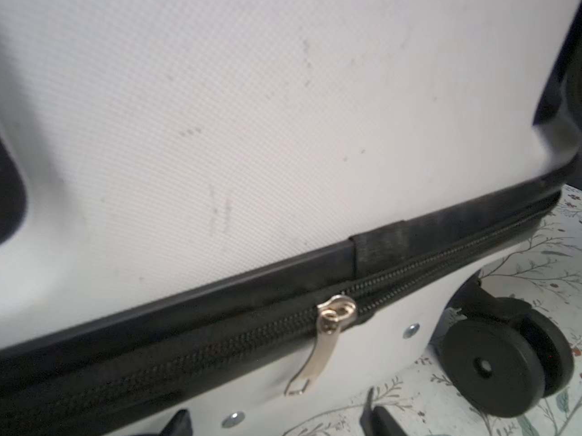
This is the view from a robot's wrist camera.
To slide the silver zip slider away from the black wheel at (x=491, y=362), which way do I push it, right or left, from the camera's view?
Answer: left
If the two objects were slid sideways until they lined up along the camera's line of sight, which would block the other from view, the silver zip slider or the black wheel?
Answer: the silver zip slider
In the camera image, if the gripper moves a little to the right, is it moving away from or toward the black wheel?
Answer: toward
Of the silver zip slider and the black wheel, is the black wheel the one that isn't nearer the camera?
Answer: yes
